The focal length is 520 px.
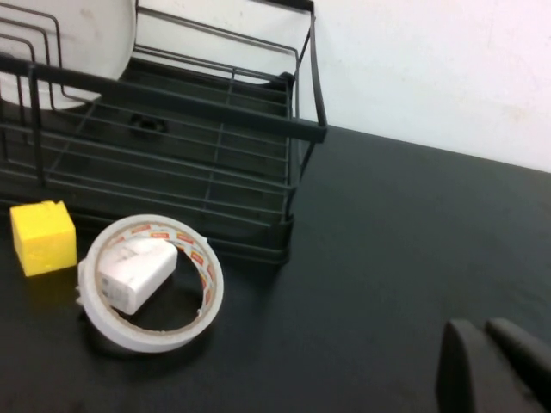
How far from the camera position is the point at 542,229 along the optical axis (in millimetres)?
601

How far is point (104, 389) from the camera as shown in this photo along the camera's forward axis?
1.074ft

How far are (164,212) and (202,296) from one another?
89 millimetres

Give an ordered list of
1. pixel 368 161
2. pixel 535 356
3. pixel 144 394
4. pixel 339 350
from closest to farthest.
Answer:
pixel 535 356
pixel 144 394
pixel 339 350
pixel 368 161

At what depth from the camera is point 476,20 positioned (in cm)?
63.5

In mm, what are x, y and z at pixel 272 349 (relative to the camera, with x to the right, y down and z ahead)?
(-1, 96, 381)

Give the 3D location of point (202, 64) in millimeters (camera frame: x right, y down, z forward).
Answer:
(-91, -197, 672)

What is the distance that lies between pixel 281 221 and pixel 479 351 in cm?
35.7

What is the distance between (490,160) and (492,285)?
0.27 meters

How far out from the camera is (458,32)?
64.4 cm

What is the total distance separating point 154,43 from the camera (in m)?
0.66

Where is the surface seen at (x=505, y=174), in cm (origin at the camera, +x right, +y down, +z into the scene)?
(30.2, -5.7, 68.4)

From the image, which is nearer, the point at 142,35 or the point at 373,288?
the point at 373,288

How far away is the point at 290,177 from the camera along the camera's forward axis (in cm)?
49.6

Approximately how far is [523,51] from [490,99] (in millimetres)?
69

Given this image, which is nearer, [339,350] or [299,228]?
[339,350]

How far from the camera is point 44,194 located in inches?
16.68

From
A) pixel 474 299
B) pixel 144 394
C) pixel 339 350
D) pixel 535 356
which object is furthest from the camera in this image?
pixel 474 299

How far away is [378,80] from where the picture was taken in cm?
68.2

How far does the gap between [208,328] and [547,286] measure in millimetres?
347

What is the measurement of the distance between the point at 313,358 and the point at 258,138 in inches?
11.21

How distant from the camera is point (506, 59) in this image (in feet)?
2.18

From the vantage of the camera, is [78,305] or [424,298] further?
[424,298]
